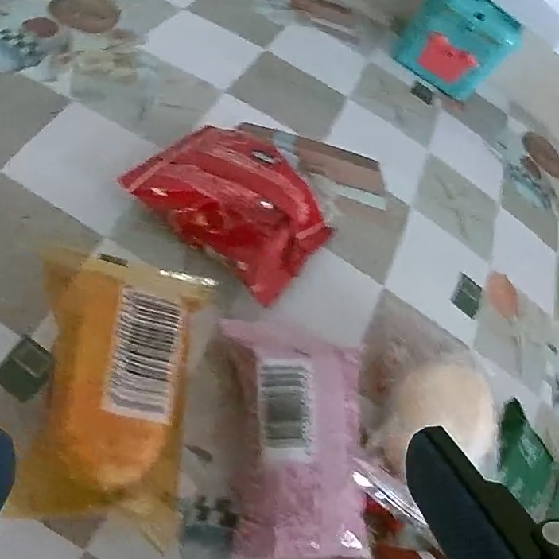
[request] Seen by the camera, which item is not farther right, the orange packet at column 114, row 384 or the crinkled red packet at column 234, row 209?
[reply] the orange packet
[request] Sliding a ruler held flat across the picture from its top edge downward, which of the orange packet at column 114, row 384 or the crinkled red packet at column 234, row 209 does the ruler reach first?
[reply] the crinkled red packet
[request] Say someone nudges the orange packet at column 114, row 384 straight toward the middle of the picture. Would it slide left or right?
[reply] right
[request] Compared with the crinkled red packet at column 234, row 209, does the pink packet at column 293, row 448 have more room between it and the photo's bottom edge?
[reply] no
